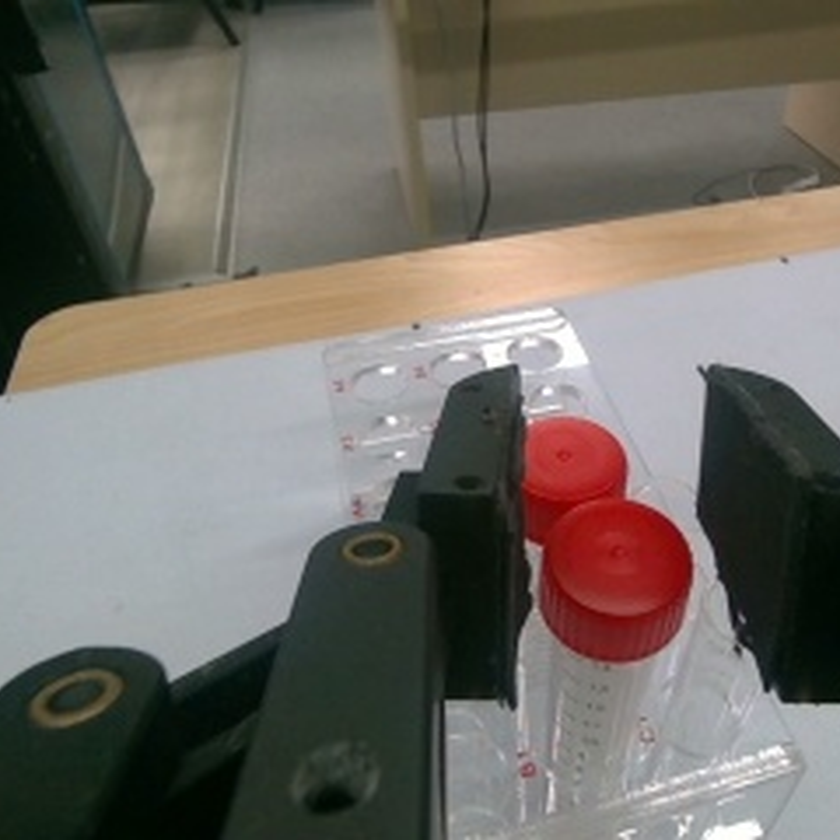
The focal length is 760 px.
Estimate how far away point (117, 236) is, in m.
1.513
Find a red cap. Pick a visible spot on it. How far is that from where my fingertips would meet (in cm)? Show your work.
Where the fingertips would meet: pixel (604, 463), depth ≈ 11.2 cm
Red cap: pixel (614, 568), depth ≈ 9.4 cm
Ahead = object depth - fingertip depth = 9.4 - 11.2 = -1.8 cm
Right of the fingertips ≈ 0.0 cm
Down from the fingertips ≈ 1.2 cm
Total distance = √(ahead² + right² + down²) = √((-1.8)² + 0.0² + 1.2²) = 2.2 cm
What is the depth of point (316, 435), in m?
0.311
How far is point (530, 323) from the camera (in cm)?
24.7
